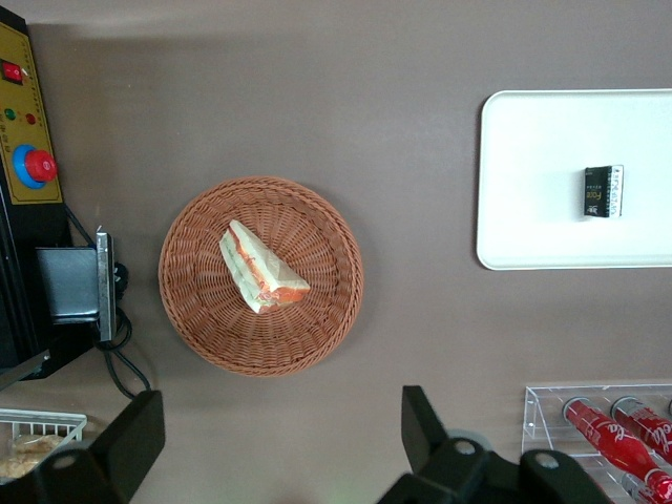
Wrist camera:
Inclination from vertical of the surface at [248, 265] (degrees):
44
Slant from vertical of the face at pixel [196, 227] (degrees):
34
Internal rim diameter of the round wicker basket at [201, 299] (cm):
27.5
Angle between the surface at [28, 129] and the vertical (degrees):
1
